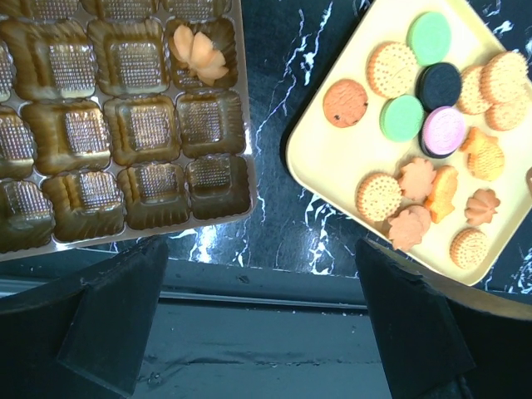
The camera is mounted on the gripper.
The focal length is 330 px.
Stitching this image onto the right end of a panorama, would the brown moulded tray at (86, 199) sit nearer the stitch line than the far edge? yes
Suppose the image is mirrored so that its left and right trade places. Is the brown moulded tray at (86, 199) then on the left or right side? right
